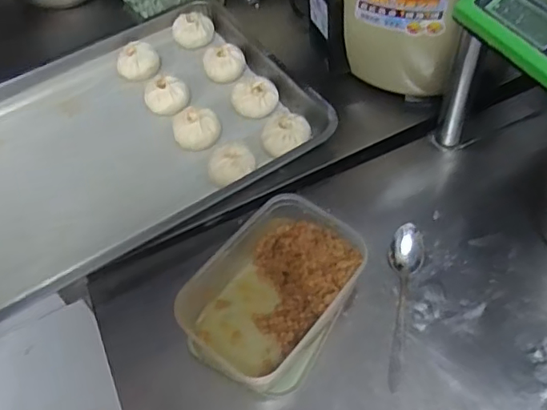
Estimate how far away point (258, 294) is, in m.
0.597
